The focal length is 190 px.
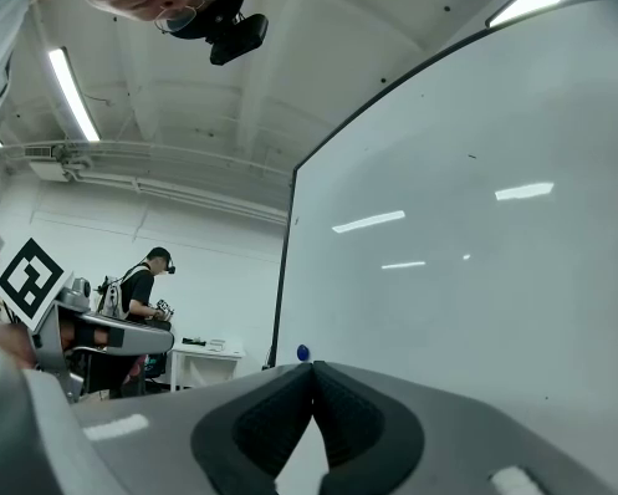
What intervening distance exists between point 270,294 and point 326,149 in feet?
8.760

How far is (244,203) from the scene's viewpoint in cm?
275.9

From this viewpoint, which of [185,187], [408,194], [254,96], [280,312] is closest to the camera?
[408,194]

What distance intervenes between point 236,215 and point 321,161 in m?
2.895

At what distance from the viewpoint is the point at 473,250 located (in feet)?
0.496

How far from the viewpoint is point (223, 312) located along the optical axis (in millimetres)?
2481

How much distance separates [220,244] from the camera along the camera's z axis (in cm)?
281.0

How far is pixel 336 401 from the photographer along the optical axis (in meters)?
0.072

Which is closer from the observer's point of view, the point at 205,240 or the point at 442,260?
the point at 442,260

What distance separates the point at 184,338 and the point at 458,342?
9.408 feet

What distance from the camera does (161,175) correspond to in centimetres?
253.8

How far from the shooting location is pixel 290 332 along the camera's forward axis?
36.1cm

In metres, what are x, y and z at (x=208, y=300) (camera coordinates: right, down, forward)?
(-1.465, 0.744, 2.458)

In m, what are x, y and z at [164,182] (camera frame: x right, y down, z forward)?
(-2.103, -1.002, 2.324)

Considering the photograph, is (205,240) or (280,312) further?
(205,240)

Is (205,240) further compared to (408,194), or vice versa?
(205,240)

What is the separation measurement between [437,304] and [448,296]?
0.014m

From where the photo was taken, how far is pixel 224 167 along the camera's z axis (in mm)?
2882

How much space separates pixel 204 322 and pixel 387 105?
9.547 feet

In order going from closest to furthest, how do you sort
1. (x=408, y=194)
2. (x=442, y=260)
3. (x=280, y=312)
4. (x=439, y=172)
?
(x=442, y=260) < (x=439, y=172) < (x=408, y=194) < (x=280, y=312)

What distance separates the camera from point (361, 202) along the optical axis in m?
0.304

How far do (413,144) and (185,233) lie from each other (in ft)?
10.394

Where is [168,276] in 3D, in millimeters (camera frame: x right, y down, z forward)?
(-2040, 384, 2331)
